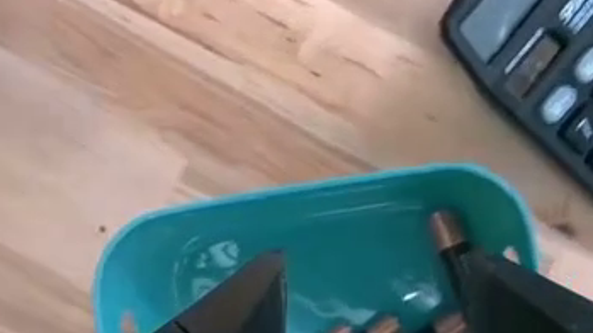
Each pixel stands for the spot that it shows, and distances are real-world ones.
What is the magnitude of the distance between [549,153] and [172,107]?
17.0cm

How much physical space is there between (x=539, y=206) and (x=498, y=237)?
4.3 centimetres

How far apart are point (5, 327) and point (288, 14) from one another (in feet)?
0.634

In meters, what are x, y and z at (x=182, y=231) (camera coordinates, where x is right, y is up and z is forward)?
(-0.048, -0.028, 0.239)

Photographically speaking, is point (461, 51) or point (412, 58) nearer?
point (461, 51)

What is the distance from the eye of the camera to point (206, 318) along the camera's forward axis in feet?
0.241

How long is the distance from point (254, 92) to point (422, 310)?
126 millimetres

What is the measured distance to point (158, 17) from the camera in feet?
0.863

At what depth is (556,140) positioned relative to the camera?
0.227 m

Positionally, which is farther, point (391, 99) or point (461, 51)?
point (391, 99)

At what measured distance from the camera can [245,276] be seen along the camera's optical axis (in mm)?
90

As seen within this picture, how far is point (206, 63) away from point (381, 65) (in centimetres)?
8.1

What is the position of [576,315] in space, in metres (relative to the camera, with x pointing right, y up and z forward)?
(0.039, -0.021, 0.073)

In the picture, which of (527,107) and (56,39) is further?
(56,39)

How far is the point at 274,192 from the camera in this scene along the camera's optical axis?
0.228 m

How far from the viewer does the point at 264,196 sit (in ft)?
0.751

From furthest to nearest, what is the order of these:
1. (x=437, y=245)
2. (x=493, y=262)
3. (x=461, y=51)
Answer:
(x=437, y=245) → (x=461, y=51) → (x=493, y=262)

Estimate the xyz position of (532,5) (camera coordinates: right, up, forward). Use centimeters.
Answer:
(9.6, 6.5, 22.0)

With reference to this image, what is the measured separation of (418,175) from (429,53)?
0.215 ft

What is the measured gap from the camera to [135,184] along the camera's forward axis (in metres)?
0.260

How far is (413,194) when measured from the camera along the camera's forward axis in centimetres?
24.2

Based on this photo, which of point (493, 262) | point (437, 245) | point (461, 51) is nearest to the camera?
point (493, 262)

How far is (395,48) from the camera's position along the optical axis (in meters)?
0.257
